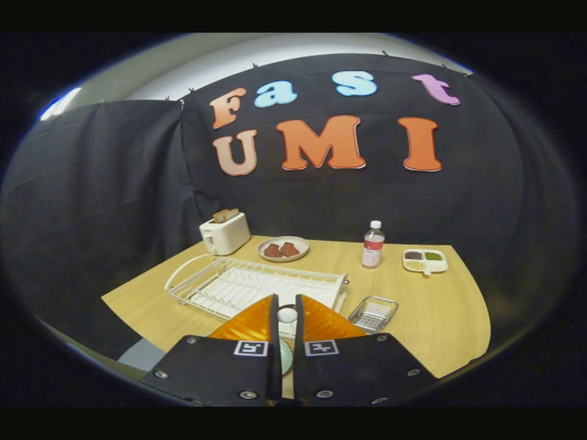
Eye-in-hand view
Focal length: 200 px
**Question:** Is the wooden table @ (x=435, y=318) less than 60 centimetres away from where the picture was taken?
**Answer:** yes

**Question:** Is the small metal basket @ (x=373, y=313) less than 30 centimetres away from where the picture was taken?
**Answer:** no

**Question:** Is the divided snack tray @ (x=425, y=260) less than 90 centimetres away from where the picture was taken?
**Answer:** yes

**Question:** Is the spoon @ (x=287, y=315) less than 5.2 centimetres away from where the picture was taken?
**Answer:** no

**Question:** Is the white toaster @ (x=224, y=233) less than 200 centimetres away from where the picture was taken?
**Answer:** yes

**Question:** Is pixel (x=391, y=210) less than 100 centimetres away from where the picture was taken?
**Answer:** yes

